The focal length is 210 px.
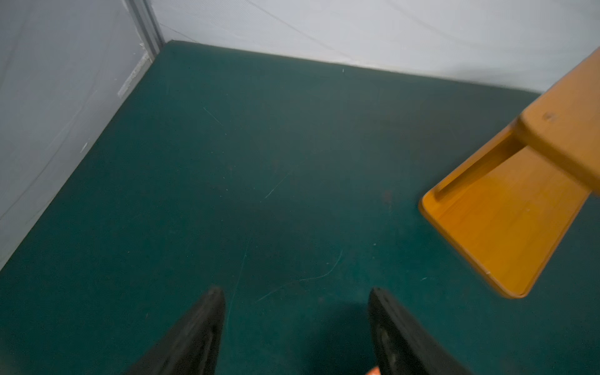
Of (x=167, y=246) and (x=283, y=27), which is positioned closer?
(x=167, y=246)

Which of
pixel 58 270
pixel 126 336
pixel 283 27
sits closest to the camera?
pixel 126 336

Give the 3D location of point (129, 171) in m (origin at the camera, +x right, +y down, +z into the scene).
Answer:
(-0.213, -0.012, 0.267)

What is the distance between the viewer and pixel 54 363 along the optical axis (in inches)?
6.82

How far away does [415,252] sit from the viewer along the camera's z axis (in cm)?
24.3

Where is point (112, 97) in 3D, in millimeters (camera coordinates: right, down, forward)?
(-297, -126, 337)

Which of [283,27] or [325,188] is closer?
[325,188]

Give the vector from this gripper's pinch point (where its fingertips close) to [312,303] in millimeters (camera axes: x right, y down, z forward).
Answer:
(15, 63, 114)

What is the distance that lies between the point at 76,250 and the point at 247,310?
18.9 cm

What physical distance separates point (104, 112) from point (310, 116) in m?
0.321

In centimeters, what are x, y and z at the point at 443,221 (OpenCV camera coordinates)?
(18.3, 4.6, 26.0)

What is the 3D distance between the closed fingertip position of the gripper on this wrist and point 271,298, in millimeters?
130

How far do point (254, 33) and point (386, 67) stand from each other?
266mm

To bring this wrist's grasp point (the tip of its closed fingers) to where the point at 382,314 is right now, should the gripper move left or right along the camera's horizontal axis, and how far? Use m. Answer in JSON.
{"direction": "right", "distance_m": 0.034}

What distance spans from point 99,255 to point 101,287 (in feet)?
0.105

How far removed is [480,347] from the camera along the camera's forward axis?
20.0 cm

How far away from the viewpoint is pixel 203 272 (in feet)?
0.707

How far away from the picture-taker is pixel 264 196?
0.866 ft

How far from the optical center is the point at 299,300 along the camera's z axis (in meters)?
0.209

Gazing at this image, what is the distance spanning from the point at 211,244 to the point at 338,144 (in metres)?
0.215

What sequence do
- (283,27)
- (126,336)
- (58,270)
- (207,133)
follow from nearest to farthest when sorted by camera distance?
(126,336)
(58,270)
(207,133)
(283,27)

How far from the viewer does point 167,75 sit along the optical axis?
0.366 metres

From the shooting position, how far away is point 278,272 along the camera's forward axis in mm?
221

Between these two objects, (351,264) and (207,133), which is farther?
(207,133)

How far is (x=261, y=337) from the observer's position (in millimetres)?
192

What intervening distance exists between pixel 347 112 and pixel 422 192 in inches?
6.49

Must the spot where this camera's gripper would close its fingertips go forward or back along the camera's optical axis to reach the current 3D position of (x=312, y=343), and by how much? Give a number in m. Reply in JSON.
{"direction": "forward", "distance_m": 0.097}
